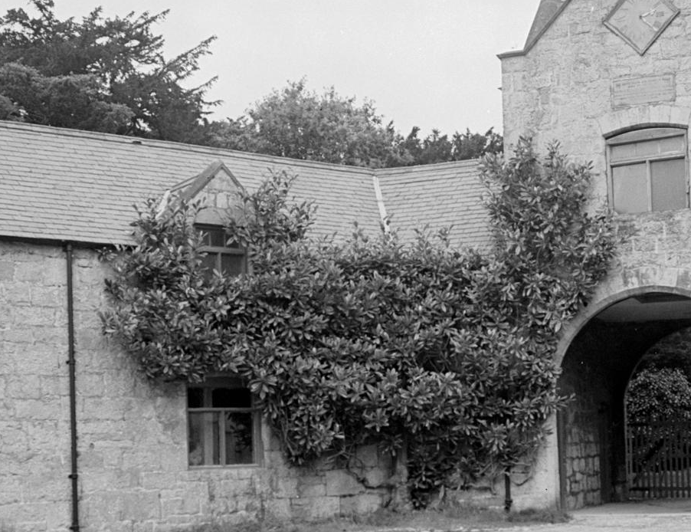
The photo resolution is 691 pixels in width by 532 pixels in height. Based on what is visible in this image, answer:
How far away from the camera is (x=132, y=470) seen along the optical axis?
20.3 m

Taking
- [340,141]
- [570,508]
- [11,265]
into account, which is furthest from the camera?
[340,141]

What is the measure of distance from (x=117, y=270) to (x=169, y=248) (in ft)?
2.49

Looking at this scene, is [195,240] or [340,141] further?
[340,141]

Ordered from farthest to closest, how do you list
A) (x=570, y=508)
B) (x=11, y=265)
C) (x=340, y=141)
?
1. (x=340, y=141)
2. (x=570, y=508)
3. (x=11, y=265)

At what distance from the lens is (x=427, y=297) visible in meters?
21.5

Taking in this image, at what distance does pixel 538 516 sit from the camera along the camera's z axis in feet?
70.4

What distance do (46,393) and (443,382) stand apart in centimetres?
548

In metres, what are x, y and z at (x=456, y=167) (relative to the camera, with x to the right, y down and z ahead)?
(1.90, -1.68, 25.23)

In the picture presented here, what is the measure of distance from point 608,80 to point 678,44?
116 centimetres

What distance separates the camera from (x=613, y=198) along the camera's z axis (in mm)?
22146

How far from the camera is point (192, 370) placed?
20.4 metres

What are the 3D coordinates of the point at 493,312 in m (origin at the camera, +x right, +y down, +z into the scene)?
(2.18, 0.68, 21.82)

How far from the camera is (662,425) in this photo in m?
33.5

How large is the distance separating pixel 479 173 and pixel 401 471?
5.02 meters

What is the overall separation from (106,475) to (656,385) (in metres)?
17.1

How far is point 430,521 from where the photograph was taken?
20.9 metres

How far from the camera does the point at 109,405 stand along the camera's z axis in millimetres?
20257

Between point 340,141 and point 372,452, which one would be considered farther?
point 340,141

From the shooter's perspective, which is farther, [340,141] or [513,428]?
[340,141]

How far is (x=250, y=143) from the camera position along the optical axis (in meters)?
44.4

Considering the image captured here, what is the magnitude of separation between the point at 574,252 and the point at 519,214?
100 centimetres

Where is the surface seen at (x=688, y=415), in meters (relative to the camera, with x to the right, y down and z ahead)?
(7.82, 3.40, 33.63)
